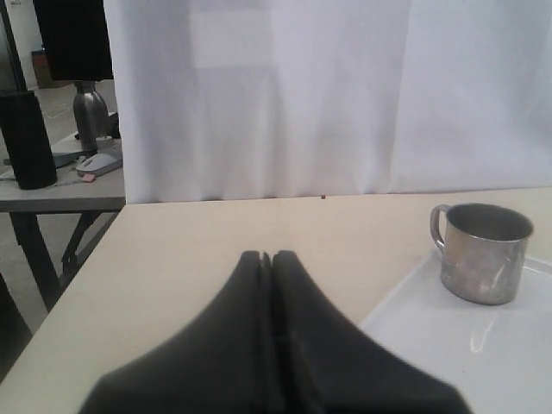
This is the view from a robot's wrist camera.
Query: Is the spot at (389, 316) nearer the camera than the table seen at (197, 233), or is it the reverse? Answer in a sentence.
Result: The spot at (389, 316) is nearer.
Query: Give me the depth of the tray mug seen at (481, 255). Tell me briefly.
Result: 16.4 inches, roughly.
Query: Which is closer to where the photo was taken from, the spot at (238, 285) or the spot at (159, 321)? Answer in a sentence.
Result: Pretty sure it's the spot at (238, 285).
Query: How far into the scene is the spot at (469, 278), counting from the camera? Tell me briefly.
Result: 17.1 inches.
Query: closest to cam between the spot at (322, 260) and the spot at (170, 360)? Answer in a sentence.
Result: It looks like the spot at (170, 360) is nearer.
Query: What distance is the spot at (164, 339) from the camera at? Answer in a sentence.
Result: It's roughly 16.1 inches from the lens.
